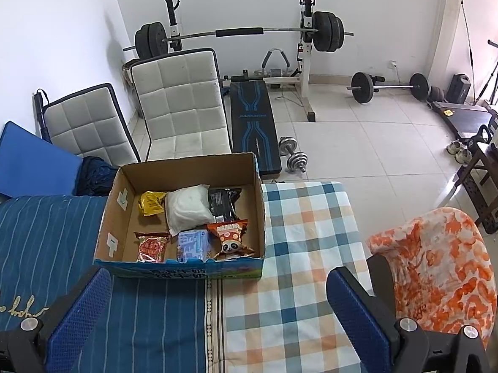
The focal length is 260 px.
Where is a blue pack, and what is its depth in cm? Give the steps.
Position in the image: (193, 245)
Edges: (178, 245), (210, 245)
Size in the image = 210 - 178 = 32 px
True size ≈ 7.0 cm
Depth = focal length · true size / size in the image = 260 · 7.0 / 32 = 56.9 cm
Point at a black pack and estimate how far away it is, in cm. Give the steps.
Position in the image: (225, 199)
Edges: (209, 205), (235, 205)
Size in the image = 235 - 209 = 26 px
True size ≈ 5.8 cm
Depth = focal length · true size / size in the image = 260 · 5.8 / 26 = 58.0 cm
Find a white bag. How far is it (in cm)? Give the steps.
Position in the image: (188, 208)
Edges: (165, 215), (209, 205)
Size in the image = √((209 - 165)² + (215 - 205)²) = 45 px
True size ≈ 10.2 cm
Depth = focal length · true size / size in the image = 260 · 10.2 / 45 = 58.9 cm
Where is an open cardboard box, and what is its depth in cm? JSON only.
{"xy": [186, 167], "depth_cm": 60.2}
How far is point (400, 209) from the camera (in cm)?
132.1
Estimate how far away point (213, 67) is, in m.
1.030
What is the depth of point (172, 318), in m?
0.476
